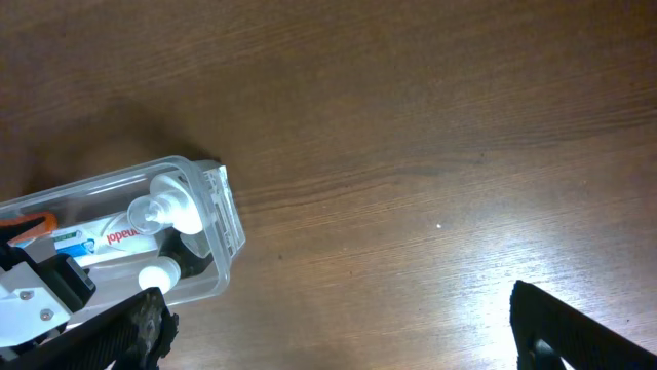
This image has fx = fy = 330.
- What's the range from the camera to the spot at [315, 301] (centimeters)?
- 40.5 centimeters
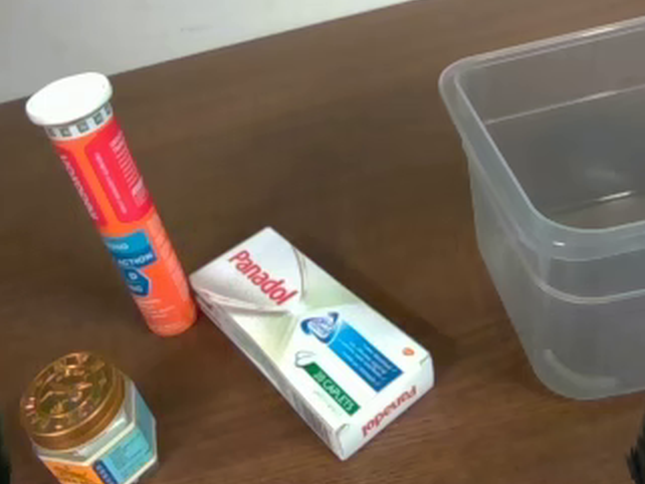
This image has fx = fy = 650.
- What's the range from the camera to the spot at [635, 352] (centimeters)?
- 25.1 centimeters
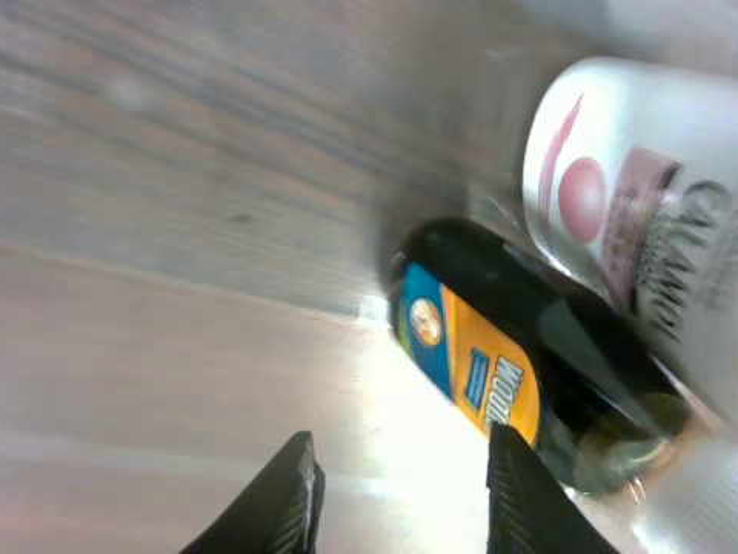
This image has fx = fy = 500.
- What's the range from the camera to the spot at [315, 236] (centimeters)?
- 15.8 centimeters
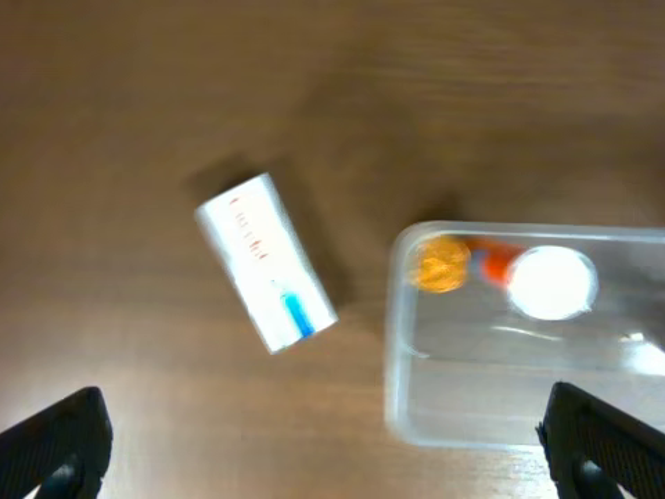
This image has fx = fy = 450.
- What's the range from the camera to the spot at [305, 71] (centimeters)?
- 32.9 centimeters
